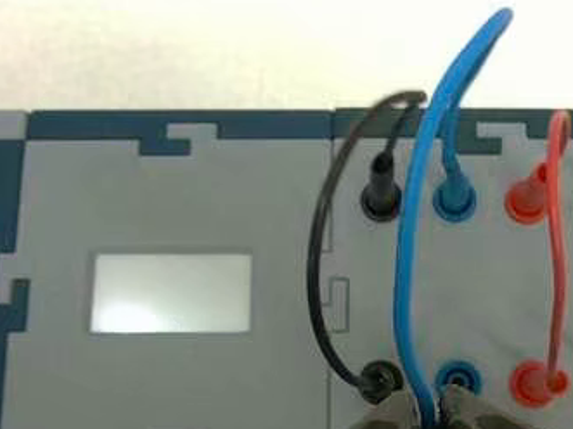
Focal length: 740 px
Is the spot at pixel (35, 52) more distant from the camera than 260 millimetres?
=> Yep
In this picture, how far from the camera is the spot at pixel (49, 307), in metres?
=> I'd estimate 0.239 metres.
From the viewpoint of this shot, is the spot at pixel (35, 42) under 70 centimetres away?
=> Yep
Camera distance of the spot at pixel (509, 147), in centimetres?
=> The camera is 23.2 centimetres from the spot at pixel (509, 147).
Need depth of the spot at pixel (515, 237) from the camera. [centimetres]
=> Estimated at 22.4 centimetres.
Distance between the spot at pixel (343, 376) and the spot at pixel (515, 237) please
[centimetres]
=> approx 6.9 centimetres
